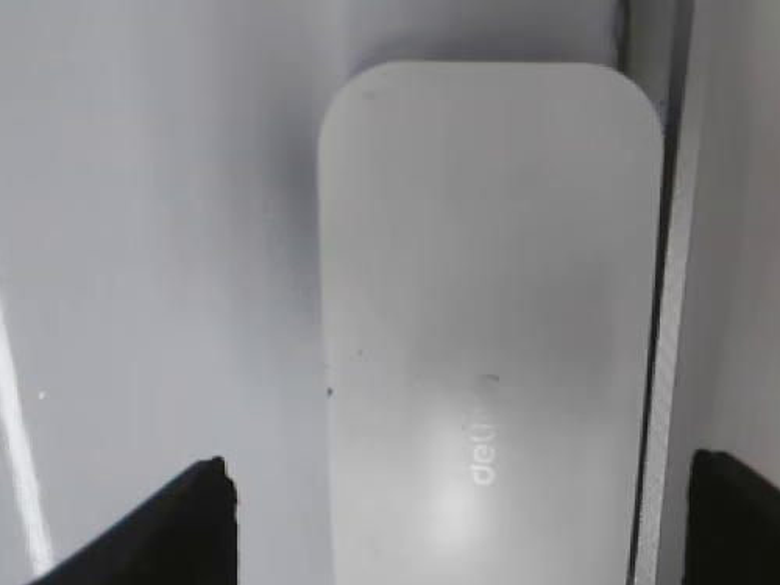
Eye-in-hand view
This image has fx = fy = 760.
i need the depth for the eraser seen at column 484, row 375
[centimetres] 15.7 centimetres
What up/down adjustment of the end effector, in its own frame, centers it on the eraser seen at column 484, row 375 (centimetres)? Up by 0.3 centimetres
teleop check: sideways distance from claw to the eraser seen at column 484, row 375 (centimetres)? Right by 0.6 centimetres
